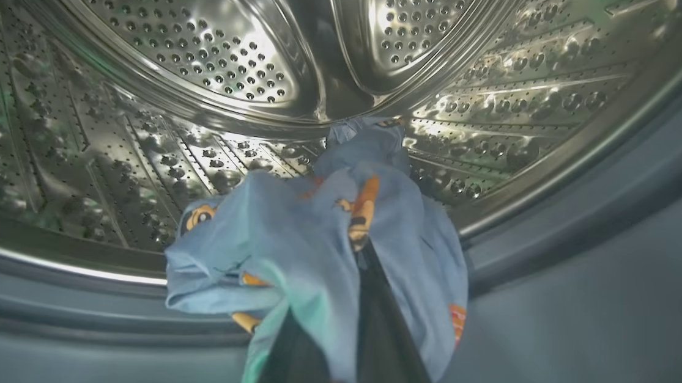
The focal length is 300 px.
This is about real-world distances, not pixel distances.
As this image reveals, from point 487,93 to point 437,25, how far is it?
100 mm

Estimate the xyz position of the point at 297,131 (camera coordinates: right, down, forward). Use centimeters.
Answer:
(-6.0, -8.3, 41.1)

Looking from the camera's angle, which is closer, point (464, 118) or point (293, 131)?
point (464, 118)

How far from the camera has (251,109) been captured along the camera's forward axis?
0.391 metres

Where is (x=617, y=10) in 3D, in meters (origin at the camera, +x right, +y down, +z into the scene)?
(0.190, -0.125, 0.183)

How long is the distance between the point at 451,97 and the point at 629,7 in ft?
0.549

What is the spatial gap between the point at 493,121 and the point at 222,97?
317 mm

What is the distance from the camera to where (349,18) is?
12.07 inches

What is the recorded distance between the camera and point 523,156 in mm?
232

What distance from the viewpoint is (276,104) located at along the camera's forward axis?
1.286 feet

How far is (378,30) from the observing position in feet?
1.051

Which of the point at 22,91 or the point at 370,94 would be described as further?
the point at 370,94

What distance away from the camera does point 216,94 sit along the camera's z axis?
377 millimetres

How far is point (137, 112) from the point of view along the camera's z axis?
330 mm

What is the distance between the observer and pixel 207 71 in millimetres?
356

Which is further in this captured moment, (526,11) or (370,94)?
(370,94)

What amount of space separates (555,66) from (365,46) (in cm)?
19.1

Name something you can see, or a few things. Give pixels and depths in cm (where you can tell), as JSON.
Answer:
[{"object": "grey gasket", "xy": [573, 239]}, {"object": "blue garment", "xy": [292, 239]}, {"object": "steel drum", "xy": [206, 55], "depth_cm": 34.7}]
